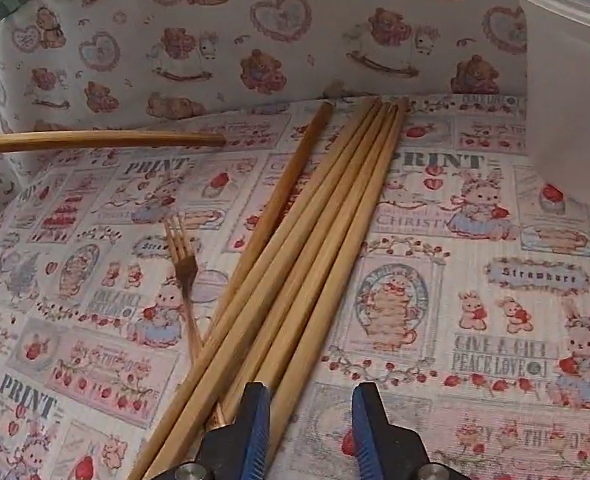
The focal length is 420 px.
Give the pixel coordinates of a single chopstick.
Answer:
[6, 147]

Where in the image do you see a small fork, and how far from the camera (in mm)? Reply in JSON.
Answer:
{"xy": [183, 265], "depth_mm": 193}

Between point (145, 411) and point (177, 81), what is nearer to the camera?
point (145, 411)

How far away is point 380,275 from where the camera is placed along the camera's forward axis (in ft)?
0.537

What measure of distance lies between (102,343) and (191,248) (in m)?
0.064

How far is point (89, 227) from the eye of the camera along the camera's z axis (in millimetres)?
244

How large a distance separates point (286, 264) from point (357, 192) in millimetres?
50

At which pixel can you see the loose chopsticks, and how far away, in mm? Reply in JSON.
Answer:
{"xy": [316, 242], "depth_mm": 176}

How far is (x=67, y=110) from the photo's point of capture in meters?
0.300

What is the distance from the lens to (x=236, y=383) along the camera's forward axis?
5.57 inches

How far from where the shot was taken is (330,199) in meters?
0.191

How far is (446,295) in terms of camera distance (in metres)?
0.149

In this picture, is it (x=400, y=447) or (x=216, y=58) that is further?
(x=216, y=58)

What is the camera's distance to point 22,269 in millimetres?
237

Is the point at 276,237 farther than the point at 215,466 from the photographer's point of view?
Yes

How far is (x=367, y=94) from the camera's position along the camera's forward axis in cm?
24.9

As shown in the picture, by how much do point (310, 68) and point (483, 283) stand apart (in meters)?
0.168

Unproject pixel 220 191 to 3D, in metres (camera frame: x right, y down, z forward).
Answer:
(-0.041, -0.027, 0.227)

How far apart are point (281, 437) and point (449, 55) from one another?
0.215 metres

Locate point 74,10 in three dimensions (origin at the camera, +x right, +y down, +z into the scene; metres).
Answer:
(-0.150, -0.162, 0.224)
